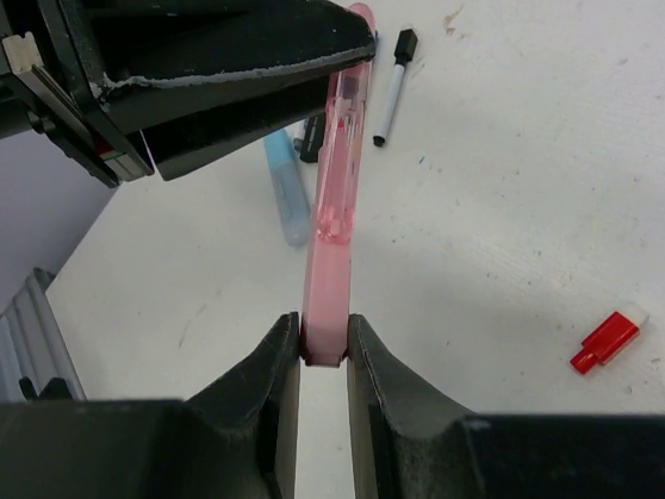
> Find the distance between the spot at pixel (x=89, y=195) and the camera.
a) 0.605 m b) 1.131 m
a
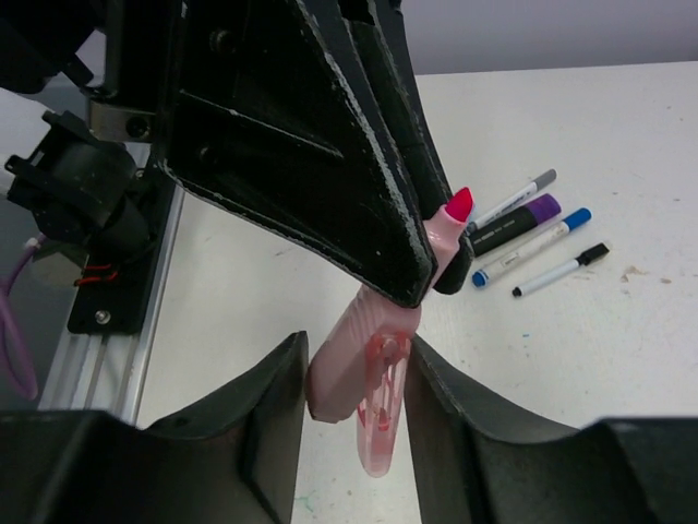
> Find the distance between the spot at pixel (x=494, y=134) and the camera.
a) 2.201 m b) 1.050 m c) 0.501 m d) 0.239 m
c
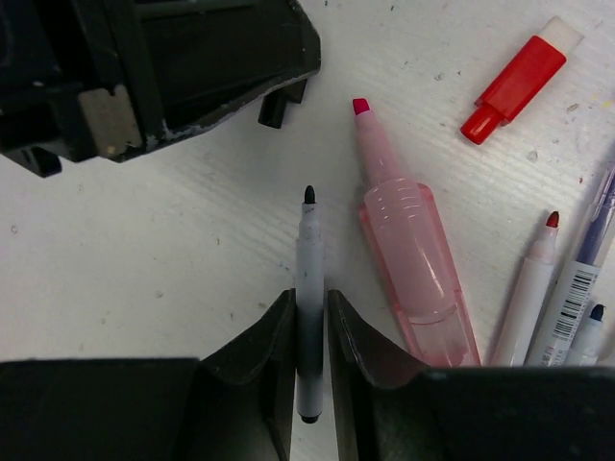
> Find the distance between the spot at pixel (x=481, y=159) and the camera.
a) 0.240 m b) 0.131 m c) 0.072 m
b
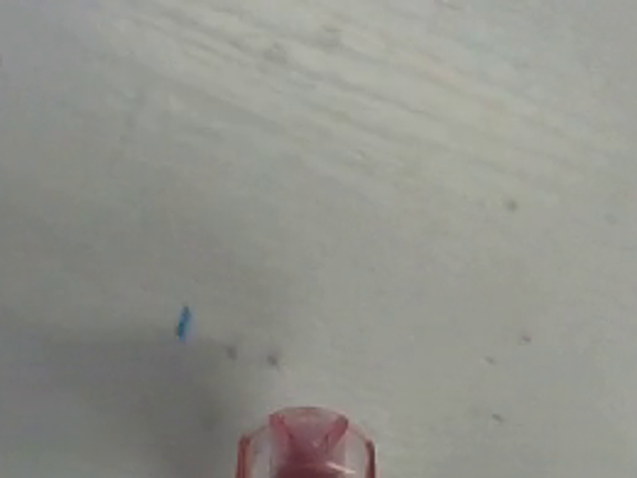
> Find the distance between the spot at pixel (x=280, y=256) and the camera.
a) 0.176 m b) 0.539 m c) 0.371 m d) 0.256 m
a
